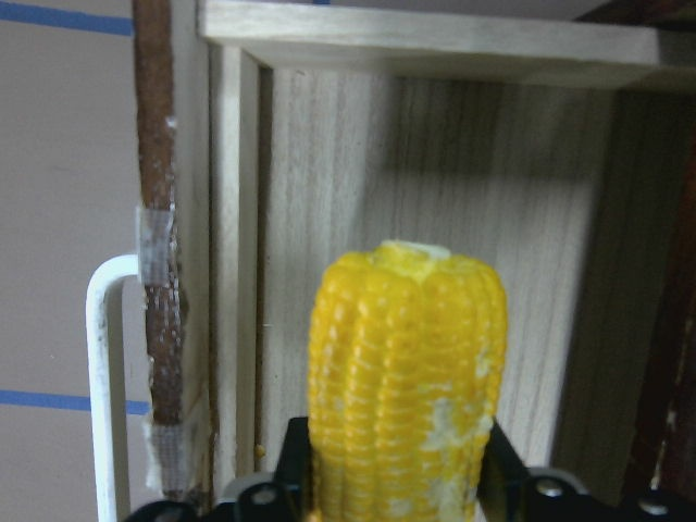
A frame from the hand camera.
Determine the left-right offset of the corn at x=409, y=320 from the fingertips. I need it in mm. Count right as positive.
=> 2
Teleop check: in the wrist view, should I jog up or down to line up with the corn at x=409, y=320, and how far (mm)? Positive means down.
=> -48
